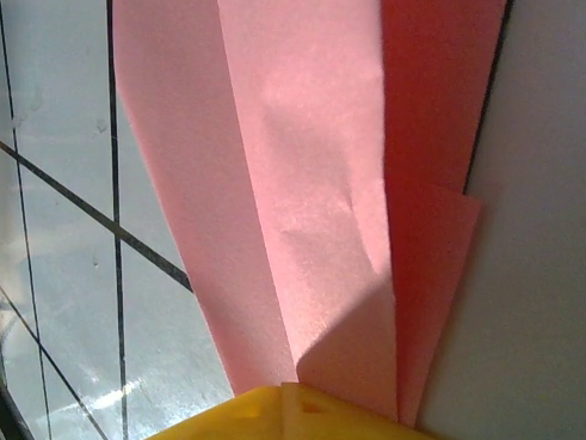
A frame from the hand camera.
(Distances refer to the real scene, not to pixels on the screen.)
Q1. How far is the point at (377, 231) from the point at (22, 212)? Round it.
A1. Close to 20cm.

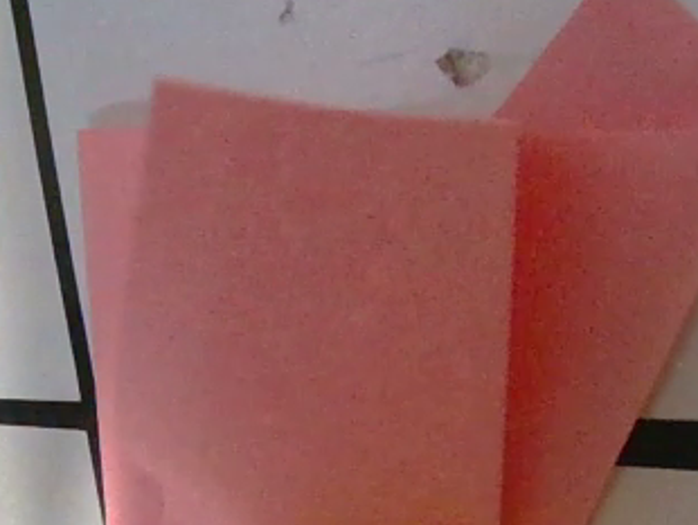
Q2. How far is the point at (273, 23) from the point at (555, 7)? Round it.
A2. Close to 3cm.

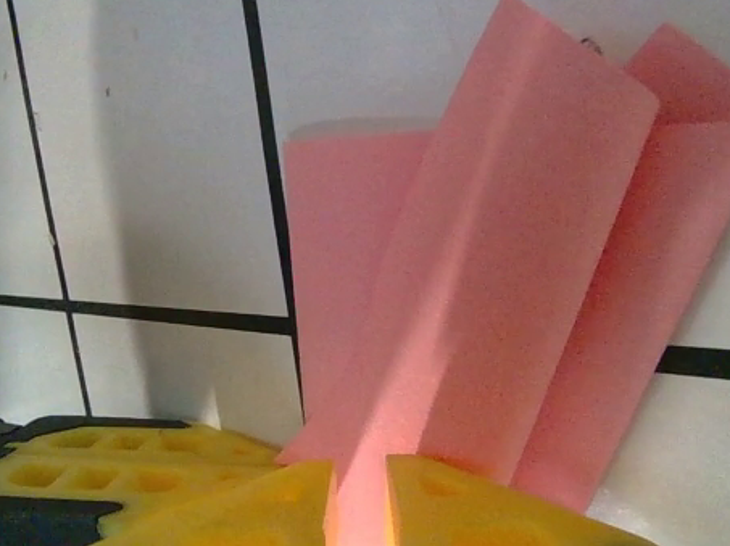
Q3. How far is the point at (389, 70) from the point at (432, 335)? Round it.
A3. Close to 4cm.

